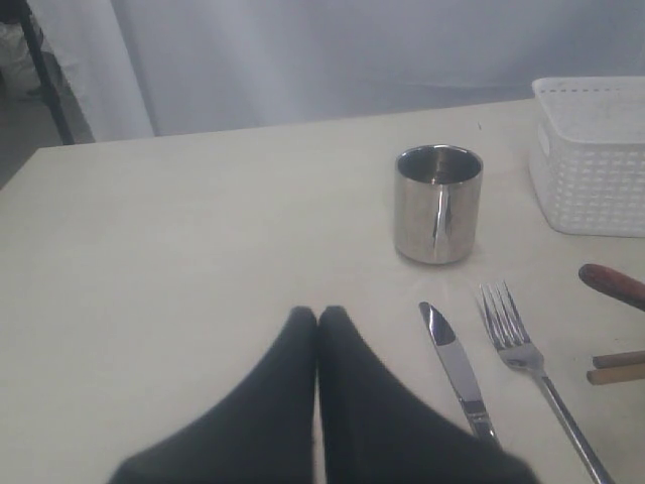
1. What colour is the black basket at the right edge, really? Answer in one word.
White
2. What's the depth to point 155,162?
Roughly 63.5 cm from the viewpoint.
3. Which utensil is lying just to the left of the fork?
A knife is lying just to the left of the fork.
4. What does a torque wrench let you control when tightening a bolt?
It lets you control how much turning force is applied to the bolt.
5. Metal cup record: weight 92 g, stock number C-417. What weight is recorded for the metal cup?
92 g
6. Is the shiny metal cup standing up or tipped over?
The metal cup is standing upright.
